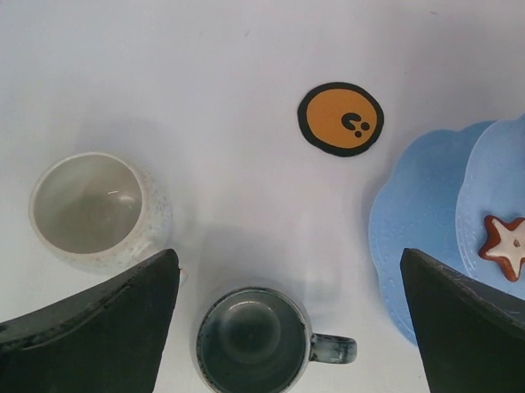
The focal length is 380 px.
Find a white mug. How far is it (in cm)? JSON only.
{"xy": [100, 212], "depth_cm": 33.5}
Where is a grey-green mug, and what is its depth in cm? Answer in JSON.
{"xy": [259, 344], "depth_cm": 33.8}
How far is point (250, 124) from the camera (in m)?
0.381
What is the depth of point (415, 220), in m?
0.377
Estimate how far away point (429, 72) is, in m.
0.422
